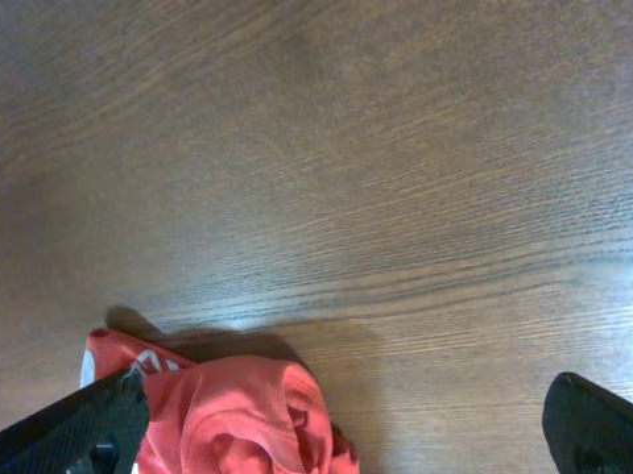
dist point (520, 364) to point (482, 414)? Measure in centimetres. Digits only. 4.6
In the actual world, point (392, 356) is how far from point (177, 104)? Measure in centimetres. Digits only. 20.7
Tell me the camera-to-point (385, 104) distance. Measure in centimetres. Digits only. 21.8
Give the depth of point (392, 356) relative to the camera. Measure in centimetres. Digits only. 27.1
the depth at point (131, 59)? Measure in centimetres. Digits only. 27.1
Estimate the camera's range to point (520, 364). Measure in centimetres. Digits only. 23.8
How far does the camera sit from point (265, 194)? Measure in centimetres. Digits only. 26.6
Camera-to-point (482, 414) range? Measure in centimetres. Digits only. 26.0
